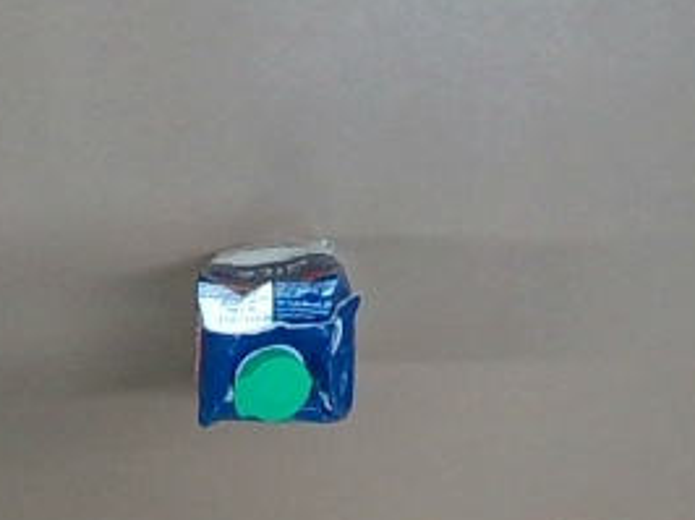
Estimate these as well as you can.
[request] Between the spot at (466, 487) and the milk at (278, 346), how far is it?
[reply] 10.7 in
[request] Could you estimate how far the milk at (278, 346) is from the camera?
[reply] 17.5 in
[request] Find the distance between the spot at (340, 291) and the camera.
[reply] 18.0 in
[request] From the camera, how far is the spot at (534, 239)?
[reply] 25.3 in
[request] depth of the spot at (265, 43)
[reply] 24.2 in
[request] please estimate depth for the spot at (636, 111)
[reply] 24.8 in
[request] what's the real distance the spot at (534, 239) to the spot at (265, 43)
[reply] 8.2 in
[request] Could you estimate how far the spot at (466, 487) is from the camera?
[reply] 26.4 in
